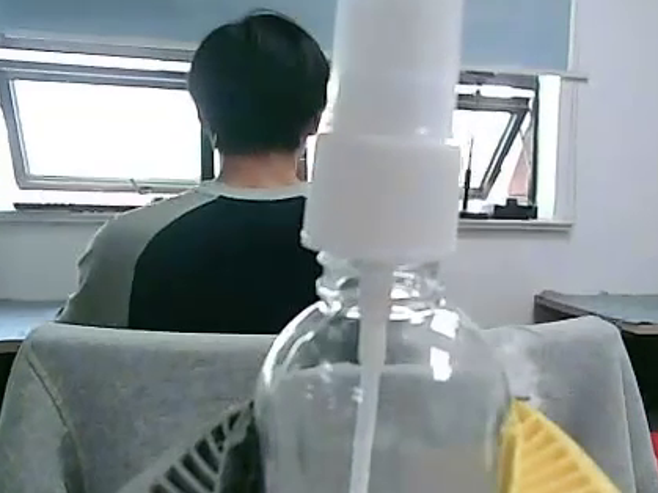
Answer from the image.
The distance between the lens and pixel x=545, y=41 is 2.87 meters.
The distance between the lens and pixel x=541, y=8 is 2.85 meters.
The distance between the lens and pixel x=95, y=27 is 2.46 meters.
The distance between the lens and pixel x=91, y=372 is 0.52 meters.
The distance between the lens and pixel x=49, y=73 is 2.45 meters.
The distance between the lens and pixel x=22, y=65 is 2.43 meters.
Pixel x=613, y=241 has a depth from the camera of 2.98 meters.
